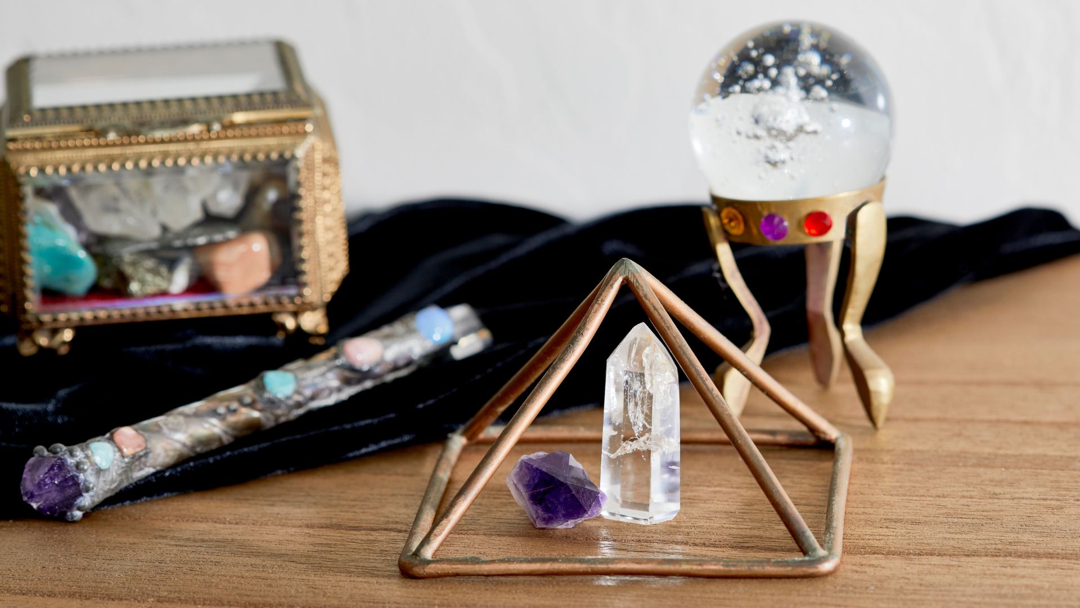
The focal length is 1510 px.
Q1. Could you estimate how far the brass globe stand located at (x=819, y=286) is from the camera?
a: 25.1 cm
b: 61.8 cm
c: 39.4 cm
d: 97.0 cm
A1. b: 61.8 cm

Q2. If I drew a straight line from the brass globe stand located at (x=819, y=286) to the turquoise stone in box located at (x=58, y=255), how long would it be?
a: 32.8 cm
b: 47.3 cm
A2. a: 32.8 cm

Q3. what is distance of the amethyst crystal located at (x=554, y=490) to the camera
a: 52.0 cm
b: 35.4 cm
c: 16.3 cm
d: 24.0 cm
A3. a: 52.0 cm

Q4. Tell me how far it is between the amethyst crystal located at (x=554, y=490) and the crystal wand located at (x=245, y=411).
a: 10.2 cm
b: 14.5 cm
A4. b: 14.5 cm

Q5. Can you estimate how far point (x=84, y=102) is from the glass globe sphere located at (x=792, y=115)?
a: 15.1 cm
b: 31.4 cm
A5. b: 31.4 cm

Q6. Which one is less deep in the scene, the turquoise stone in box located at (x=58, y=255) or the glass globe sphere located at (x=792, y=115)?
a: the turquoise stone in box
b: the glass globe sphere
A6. b: the glass globe sphere

